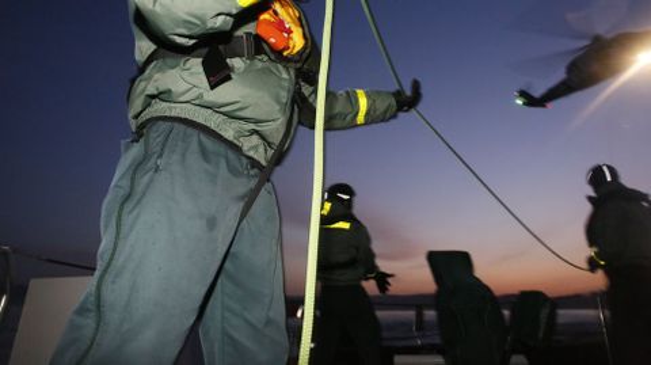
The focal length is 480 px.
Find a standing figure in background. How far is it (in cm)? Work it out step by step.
Pixel: (346, 282)
Opposite edges: (341, 183), (358, 362)
Apparent span = sqrt((358 - 341)^2 + (362 - 183)^2) = 180 px
Real span: about 147.5 cm
Depth = focal length * real span / apparent span = 480 * 147.5 / 180 = 393.3 cm
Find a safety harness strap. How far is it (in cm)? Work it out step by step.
Pixel: (225, 48)
Opposite edges: (143, 63), (262, 44)
Apparent span = sqrt((262 - 143)^2 + (63 - 44)^2) = 121 px
Real span: about 34.2 cm
Depth = focal length * real span / apparent span = 480 * 34.2 / 121 = 135.7 cm
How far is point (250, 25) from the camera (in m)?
1.397
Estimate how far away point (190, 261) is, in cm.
115.8
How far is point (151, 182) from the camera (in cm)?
116.7
